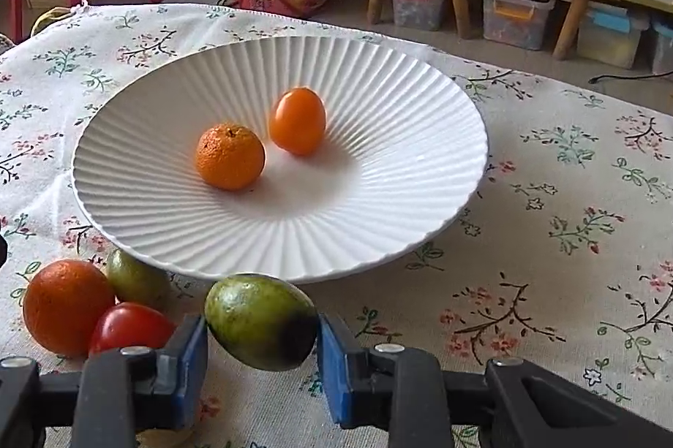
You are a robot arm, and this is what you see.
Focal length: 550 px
**Question:** What's the minimum gripper opening that fits around the smaller smooth orange fruit at (x=299, y=114)? I need it in inches.
**Answer:** 1.2

**Question:** Please estimate how far the white ribbed plate at (x=396, y=167) lies from the green oval fruit at (x=266, y=322). I need it in inches.
**Answer:** 6.5

